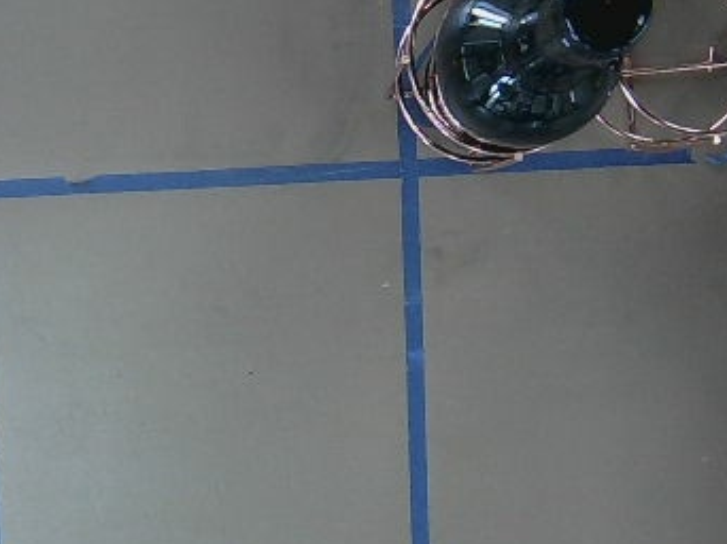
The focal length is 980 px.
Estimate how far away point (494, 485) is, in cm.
55.5
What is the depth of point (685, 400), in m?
0.549
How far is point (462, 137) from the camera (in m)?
0.442
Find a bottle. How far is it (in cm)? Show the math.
Location: (536, 83)
Edge pixels: (454, 2), (615, 85)
Size in the image = √((615 − 454)² + (85 − 2)²) = 181 px
Physical size ≈ 7.0 cm
Distance from the camera = focal length × physical size ÷ size in the image = 980 × 7.0 ÷ 181 = 37.9 cm
